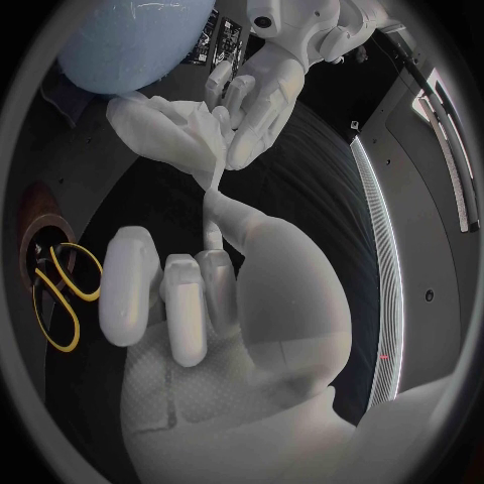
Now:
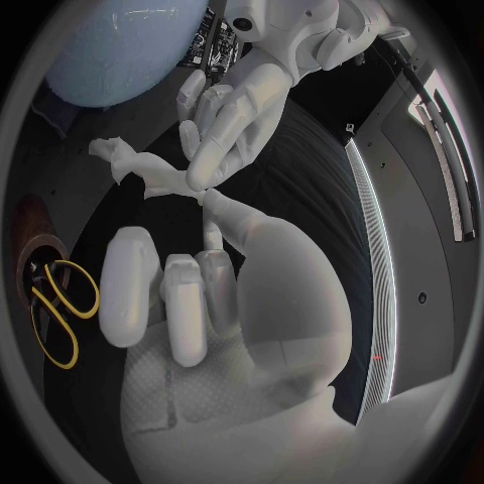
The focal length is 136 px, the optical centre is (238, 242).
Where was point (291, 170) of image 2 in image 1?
[297, 168]
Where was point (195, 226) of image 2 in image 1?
[201, 222]
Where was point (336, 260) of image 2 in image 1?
[342, 258]
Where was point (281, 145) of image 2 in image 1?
[286, 143]
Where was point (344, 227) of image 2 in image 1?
[350, 224]
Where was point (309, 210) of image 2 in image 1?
[315, 207]
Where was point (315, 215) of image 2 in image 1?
[321, 212]
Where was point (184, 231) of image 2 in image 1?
[190, 227]
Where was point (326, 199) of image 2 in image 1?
[332, 196]
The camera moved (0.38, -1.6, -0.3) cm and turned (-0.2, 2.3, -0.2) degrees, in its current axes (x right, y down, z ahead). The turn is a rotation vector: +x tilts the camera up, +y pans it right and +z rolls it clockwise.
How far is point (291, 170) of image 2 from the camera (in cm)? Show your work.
Match in image 1: (297, 168)
Lens distortion: too large to triangulate
Depth by eye ≈ 92.2 cm
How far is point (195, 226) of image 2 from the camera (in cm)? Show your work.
Match in image 1: (201, 222)
Lens distortion: small
Without the rotation = (201, 222) rotated by (0.2, -2.3, 0.2) degrees = (195, 221)
Parallax in y = 221 − 226 = -5 px, too small to triangulate
Depth by eye ≈ 53.6 cm
